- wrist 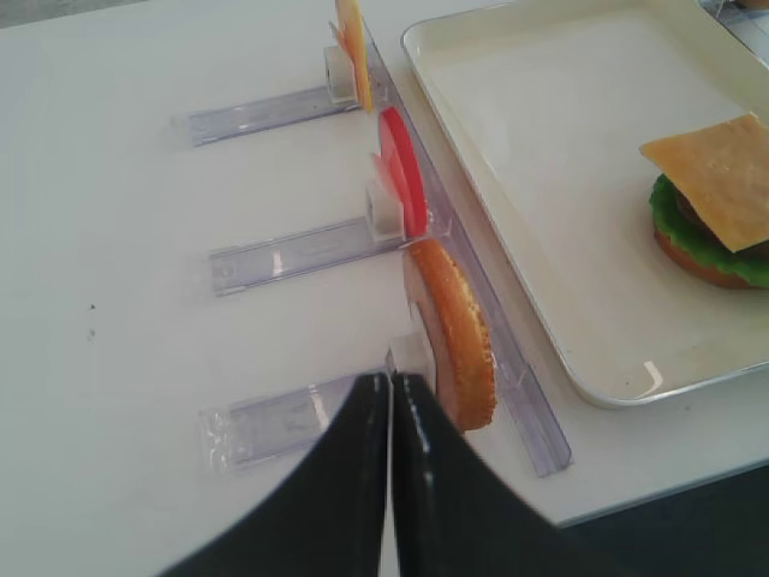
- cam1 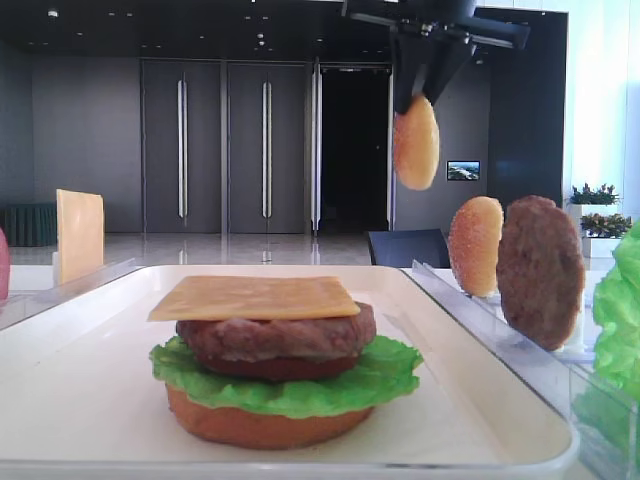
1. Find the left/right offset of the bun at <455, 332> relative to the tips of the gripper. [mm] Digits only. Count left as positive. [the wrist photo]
-31
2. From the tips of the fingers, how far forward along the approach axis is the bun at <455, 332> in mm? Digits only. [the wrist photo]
131
